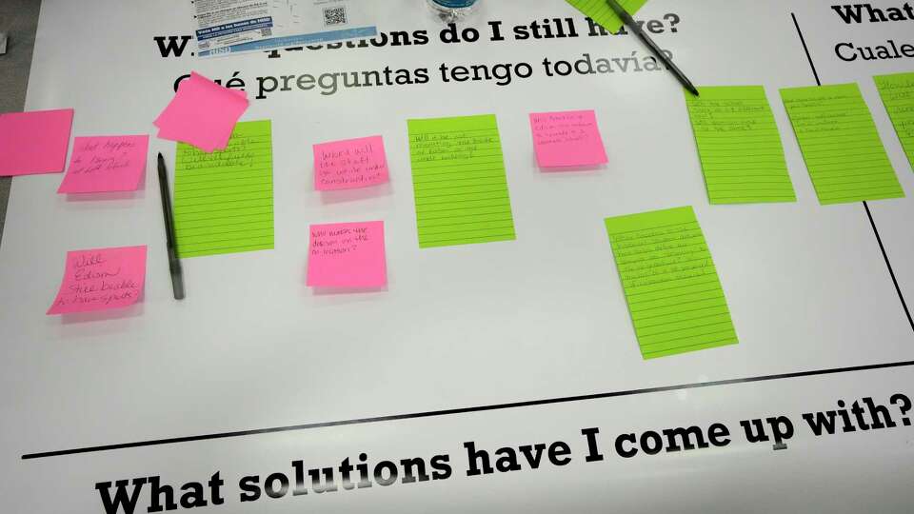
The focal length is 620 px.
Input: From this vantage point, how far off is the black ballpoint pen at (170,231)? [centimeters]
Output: 57.4 centimeters
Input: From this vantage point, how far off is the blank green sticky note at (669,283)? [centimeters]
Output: 58.6 centimeters
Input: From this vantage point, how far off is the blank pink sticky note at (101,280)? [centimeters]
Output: 56.1 centimeters
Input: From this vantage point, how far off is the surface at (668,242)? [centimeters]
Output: 59.9 centimeters
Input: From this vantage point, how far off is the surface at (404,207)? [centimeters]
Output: 60.2 centimeters
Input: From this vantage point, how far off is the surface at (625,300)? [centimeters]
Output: 58.2 centimeters
